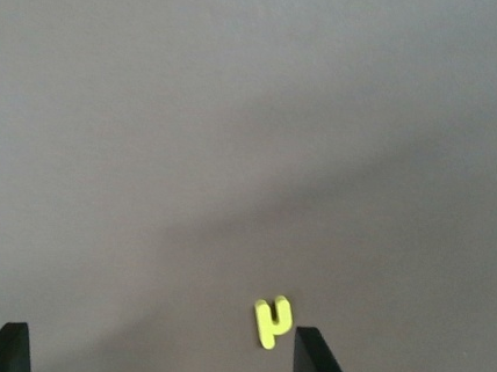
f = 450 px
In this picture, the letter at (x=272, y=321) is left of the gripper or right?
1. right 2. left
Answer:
1
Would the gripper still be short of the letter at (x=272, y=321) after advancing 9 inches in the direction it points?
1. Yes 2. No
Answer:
2
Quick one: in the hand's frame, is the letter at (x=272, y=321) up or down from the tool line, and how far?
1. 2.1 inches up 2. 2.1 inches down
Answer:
2
